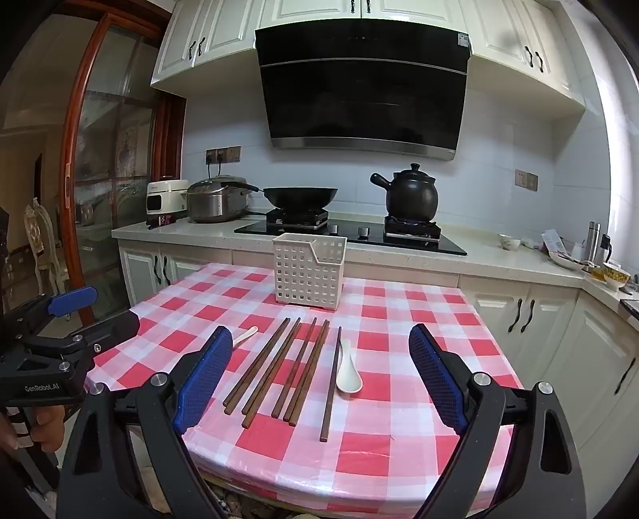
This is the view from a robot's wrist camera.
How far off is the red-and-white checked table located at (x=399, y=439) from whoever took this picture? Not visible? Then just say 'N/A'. roughly 8.7 inches
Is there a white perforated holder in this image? yes
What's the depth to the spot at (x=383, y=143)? roughly 40.3 inches
